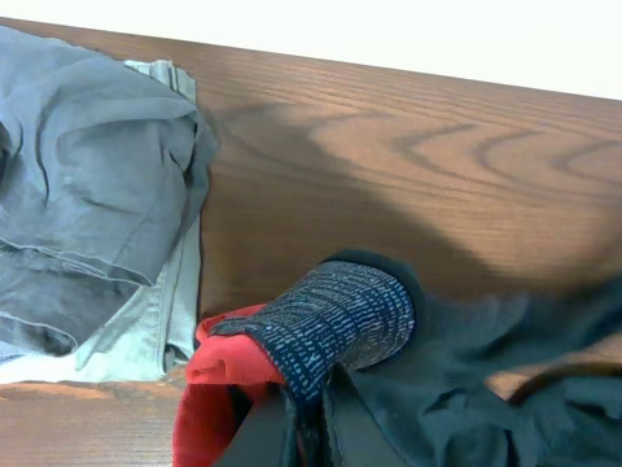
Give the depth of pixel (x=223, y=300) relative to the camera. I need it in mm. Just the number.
373
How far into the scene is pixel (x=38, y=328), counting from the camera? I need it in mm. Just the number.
254
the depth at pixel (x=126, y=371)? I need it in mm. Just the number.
309
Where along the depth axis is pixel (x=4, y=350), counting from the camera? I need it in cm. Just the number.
29.1
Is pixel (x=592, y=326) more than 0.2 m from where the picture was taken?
yes
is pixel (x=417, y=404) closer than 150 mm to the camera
no
